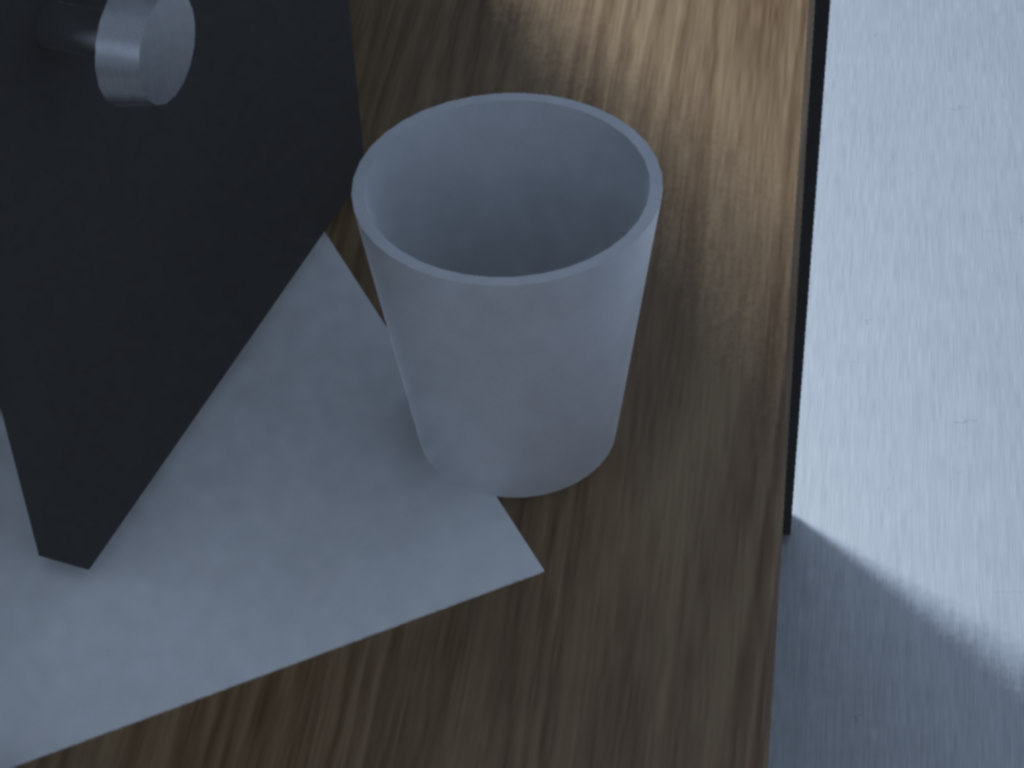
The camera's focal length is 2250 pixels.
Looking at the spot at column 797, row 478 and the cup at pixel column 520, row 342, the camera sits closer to the cup at pixel column 520, row 342.
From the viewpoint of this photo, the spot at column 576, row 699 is 0.519 m away.
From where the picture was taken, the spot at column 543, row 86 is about 0.695 m away.
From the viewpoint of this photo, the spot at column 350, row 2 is 0.732 m away.
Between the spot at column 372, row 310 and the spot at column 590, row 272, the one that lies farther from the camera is the spot at column 372, row 310.
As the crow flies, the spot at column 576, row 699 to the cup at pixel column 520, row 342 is 0.083 m.
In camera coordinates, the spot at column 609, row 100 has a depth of 0.688 m.
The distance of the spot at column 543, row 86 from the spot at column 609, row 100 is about 0.022 m.
